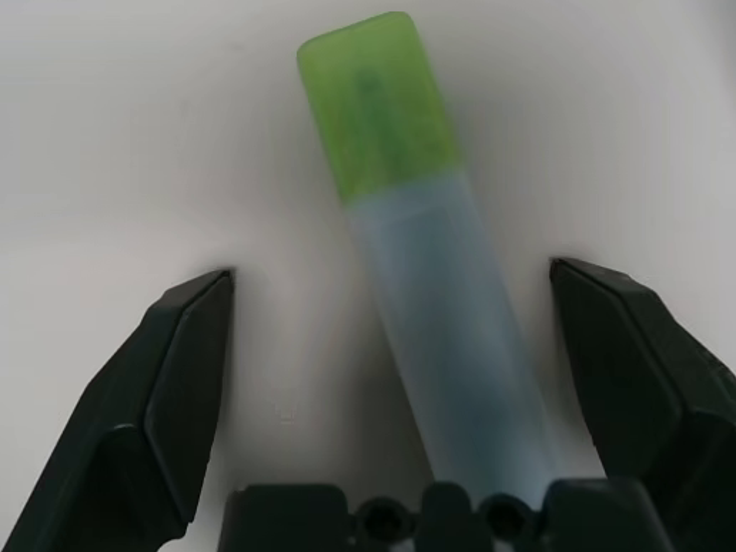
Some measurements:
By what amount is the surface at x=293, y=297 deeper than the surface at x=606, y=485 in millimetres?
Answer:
56 mm farther.
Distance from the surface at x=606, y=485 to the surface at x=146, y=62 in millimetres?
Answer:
Roughly 124 mm in a straight line.
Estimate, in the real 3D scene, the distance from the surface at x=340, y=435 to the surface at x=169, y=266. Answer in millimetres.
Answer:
approx 53 mm
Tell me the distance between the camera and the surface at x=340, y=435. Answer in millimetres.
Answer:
It's 120 mm away.
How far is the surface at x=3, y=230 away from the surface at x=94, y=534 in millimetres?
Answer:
About 86 mm.
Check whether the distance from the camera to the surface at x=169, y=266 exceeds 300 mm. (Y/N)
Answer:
N
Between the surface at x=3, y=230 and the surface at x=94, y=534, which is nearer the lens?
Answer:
The surface at x=94, y=534 is closest.
